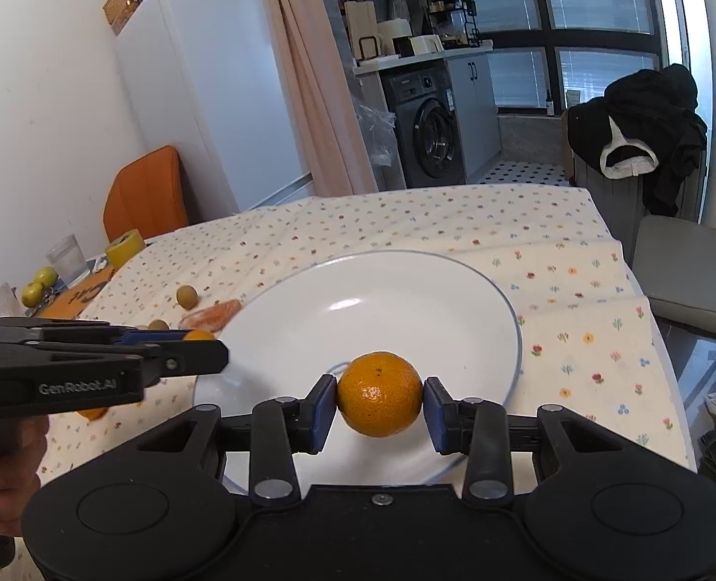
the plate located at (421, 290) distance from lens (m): 0.263
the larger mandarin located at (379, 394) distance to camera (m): 0.127
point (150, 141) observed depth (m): 1.163
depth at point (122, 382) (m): 0.116
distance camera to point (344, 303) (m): 0.284
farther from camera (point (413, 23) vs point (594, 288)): point (413, 23)
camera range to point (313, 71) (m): 1.083
